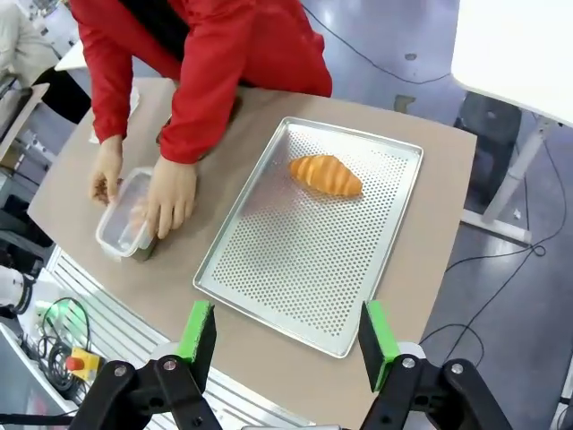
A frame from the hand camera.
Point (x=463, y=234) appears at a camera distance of 134.3 cm.
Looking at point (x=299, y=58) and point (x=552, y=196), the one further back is point (x=552, y=196).
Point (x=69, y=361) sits 64.3 cm from the camera.
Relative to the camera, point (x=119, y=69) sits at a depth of 62.1 cm.
